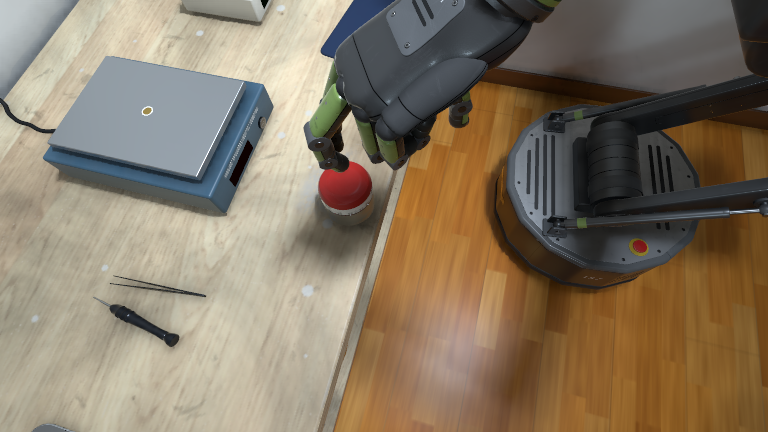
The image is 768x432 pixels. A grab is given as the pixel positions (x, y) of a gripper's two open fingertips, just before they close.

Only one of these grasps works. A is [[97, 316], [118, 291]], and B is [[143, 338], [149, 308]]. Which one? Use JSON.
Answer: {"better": "B", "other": "off_balance"}

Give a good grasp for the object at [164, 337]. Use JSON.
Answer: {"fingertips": [[130, 335], [149, 307]]}

